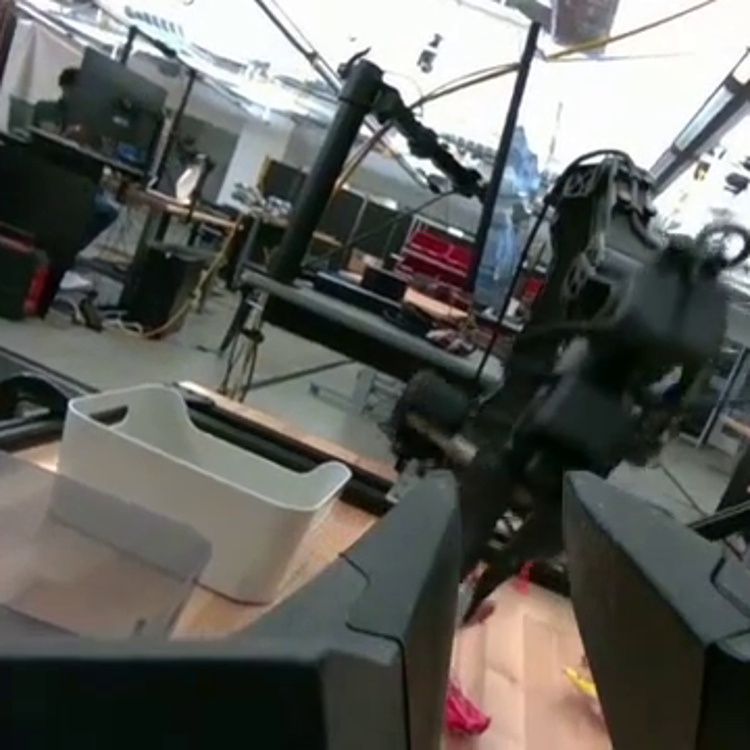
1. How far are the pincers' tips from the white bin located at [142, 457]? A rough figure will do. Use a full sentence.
Measured from the fingertips, the white bin located at [142, 457] is 410 mm away.
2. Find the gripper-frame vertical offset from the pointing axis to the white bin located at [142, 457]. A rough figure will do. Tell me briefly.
The gripper should go 148 mm down.
